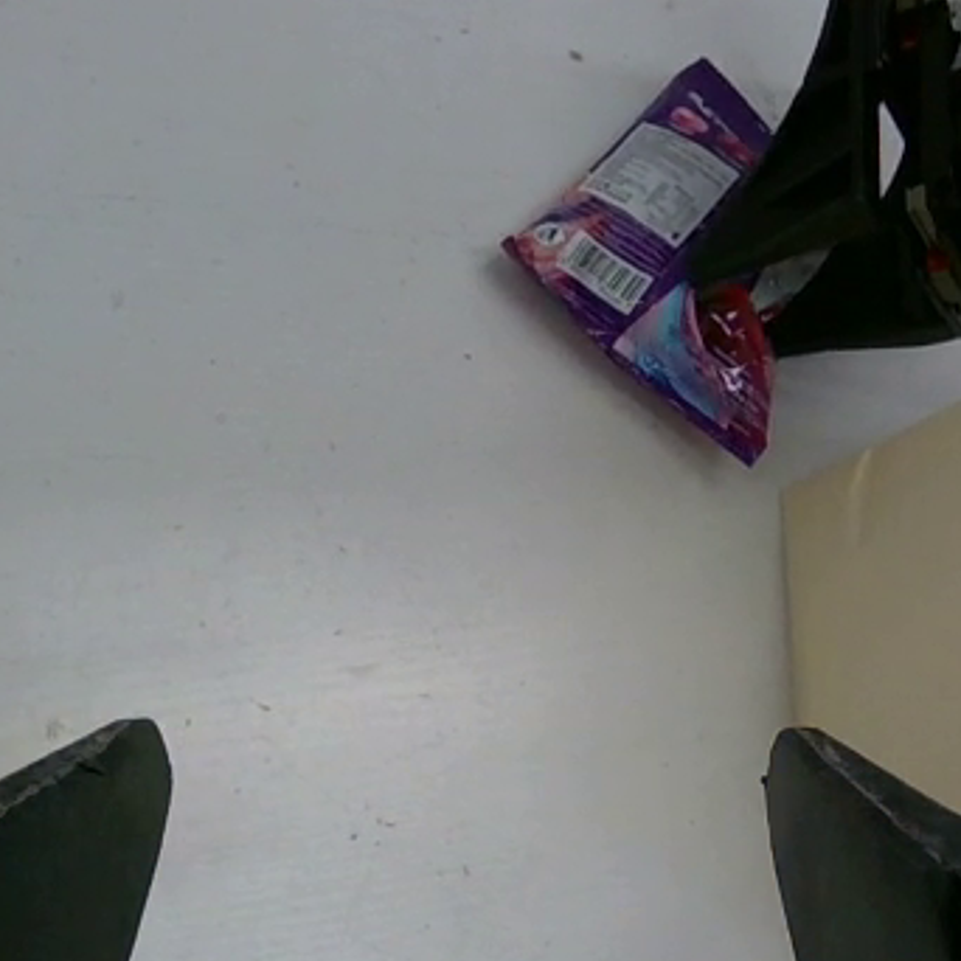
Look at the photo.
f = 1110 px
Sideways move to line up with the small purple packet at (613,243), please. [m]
Just about 0.049 m to the right.
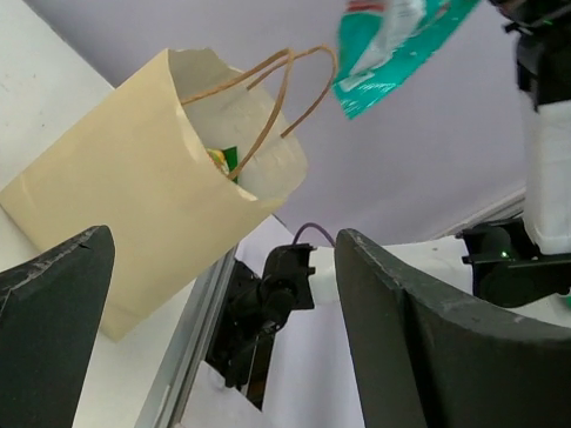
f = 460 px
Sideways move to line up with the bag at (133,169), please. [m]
Just about 0.088 m to the left.
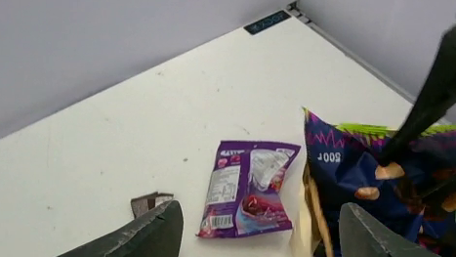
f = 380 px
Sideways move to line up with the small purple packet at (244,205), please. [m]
Just about 0.034 m to the left.
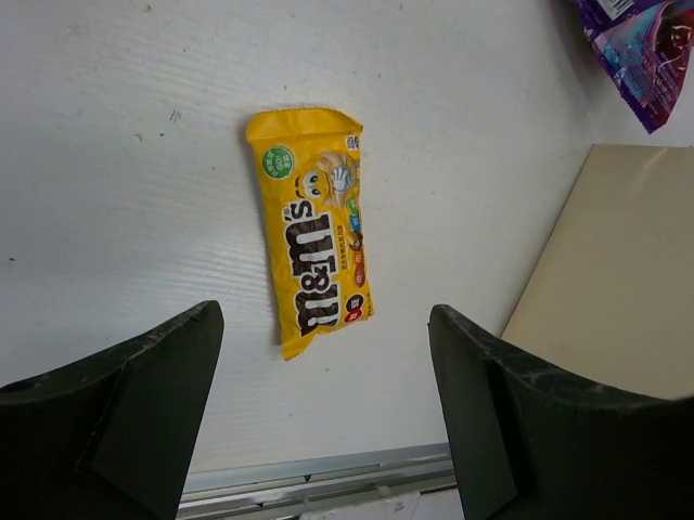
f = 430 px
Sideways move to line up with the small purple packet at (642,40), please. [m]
Just about 0.196 m to the right.
